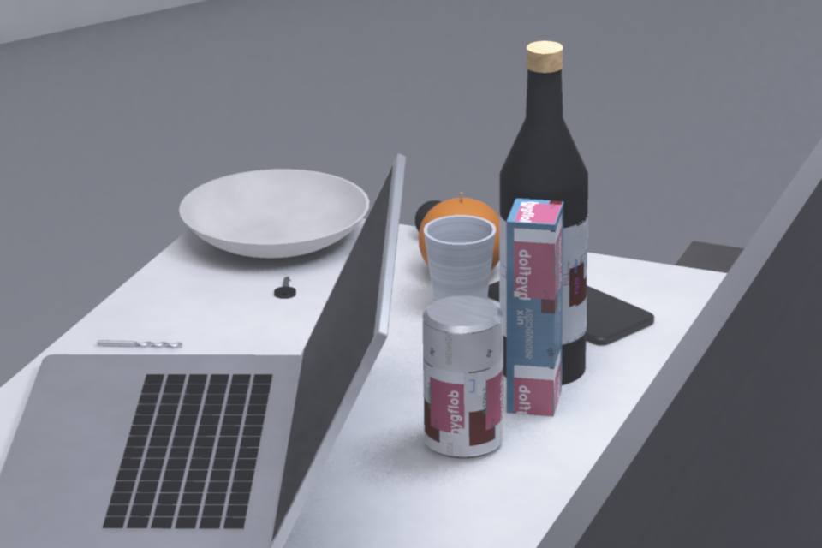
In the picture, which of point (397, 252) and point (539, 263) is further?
point (397, 252)

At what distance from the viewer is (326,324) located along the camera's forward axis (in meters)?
2.181

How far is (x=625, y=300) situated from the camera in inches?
94.18

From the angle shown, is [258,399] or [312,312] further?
[312,312]

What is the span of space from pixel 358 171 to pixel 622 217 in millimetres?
515

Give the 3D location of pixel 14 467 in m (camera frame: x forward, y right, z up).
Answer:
(2.097, -0.324, -0.158)

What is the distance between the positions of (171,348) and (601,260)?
43.9 cm

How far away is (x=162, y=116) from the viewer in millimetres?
4902

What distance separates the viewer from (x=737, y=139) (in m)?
4.747

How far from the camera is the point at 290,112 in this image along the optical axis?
16.113 feet

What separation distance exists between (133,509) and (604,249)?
2.356 metres

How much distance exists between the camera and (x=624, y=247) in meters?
4.318

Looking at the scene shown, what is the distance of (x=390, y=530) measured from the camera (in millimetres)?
2018

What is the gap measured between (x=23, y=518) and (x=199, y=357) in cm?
30.3

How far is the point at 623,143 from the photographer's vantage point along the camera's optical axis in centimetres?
474.1

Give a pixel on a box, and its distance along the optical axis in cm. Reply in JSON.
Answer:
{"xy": [534, 306], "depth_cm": 214.5}

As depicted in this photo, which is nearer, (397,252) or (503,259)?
(503,259)

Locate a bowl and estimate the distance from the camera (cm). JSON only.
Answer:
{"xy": [274, 211], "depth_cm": 258.1}

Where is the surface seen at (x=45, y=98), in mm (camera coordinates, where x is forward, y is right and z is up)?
(4999, -713, 342)
